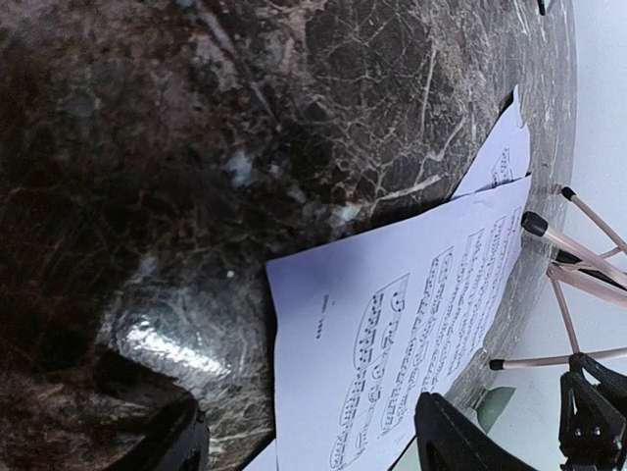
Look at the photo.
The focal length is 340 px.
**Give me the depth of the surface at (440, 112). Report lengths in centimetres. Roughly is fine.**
Around 13 centimetres

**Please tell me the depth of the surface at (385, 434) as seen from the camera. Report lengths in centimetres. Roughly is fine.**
Around 22 centimetres

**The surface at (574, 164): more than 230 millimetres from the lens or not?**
Yes

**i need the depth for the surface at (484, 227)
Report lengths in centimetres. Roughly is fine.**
Around 20 centimetres

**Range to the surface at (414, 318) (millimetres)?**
Around 171 millimetres

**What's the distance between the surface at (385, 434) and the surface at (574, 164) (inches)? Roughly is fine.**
Around 27 inches

